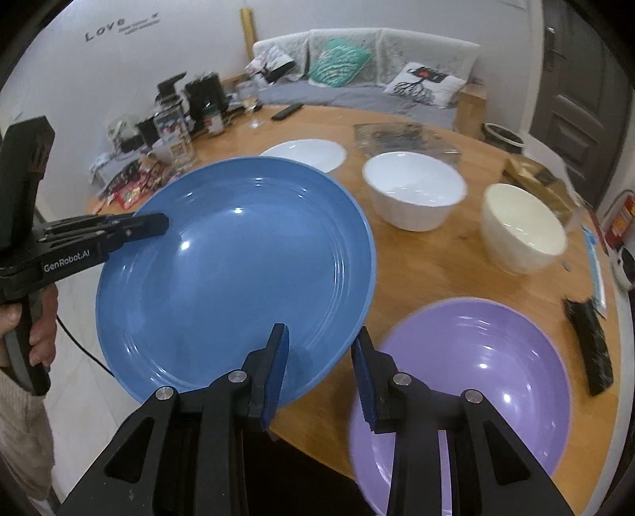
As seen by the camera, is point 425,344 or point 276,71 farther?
point 276,71

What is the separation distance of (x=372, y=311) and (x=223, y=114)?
2.532ft

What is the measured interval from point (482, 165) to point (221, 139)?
63.4cm

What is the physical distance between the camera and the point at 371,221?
0.29 meters

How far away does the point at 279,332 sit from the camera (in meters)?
0.11

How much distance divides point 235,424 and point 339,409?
0.433 feet

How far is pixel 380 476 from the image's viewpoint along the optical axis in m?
0.12

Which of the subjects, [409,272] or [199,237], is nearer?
[199,237]

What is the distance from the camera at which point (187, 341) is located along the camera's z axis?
0.15 metres

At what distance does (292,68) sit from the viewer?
146.9 centimetres

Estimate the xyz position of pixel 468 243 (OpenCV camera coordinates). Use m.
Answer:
(0.187, -0.033, 0.259)

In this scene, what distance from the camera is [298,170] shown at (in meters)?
0.17

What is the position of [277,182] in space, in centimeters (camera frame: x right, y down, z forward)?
(-3.1, -7.1, 18.7)

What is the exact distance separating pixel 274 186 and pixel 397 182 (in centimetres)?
18.9

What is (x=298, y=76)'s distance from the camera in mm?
1504

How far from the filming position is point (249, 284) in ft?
0.55

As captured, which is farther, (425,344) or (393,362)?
(425,344)
